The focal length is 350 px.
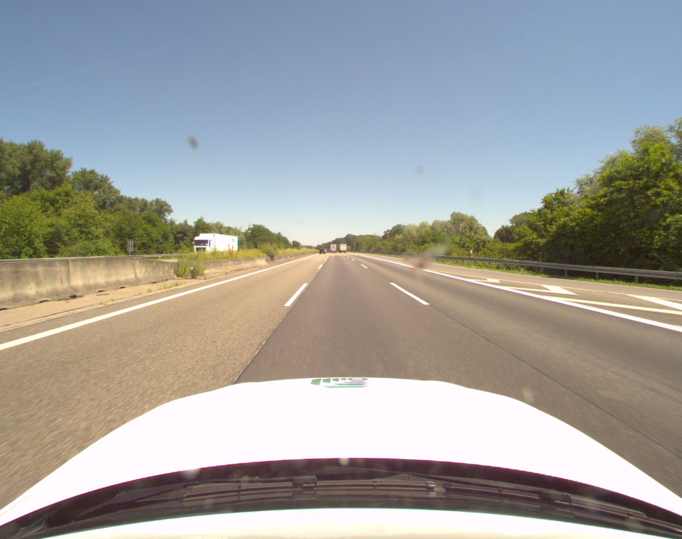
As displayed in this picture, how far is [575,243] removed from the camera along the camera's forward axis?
21.5 meters

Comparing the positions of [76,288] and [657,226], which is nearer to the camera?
[76,288]

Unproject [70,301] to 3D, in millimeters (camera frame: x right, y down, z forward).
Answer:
(-7793, 890, 10026)

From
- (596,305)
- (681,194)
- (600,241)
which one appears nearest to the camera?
(596,305)

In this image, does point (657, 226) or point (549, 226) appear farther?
point (549, 226)

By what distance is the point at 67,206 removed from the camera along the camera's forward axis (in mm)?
42834

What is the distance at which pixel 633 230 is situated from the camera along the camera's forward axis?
19655 millimetres

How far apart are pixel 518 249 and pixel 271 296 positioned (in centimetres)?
2665

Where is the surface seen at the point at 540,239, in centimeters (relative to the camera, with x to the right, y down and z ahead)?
(1398, -218, 2495)

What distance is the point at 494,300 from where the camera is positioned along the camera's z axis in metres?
10.2

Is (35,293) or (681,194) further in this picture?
(681,194)

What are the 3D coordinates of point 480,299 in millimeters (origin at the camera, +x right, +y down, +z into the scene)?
(4065, 833, 10466)

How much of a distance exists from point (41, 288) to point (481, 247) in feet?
129

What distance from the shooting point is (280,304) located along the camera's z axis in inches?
379

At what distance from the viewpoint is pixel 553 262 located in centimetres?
2413

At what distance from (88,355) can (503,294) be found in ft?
35.7

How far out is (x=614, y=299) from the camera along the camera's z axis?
33.5ft

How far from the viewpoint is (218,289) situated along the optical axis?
44.4 feet

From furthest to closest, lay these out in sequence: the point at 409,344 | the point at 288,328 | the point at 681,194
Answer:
1. the point at 681,194
2. the point at 288,328
3. the point at 409,344

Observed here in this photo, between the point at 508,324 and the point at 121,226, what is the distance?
57661 mm

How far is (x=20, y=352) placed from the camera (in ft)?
17.0

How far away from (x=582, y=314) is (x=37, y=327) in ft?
37.2

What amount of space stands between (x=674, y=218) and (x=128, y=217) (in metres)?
58.7
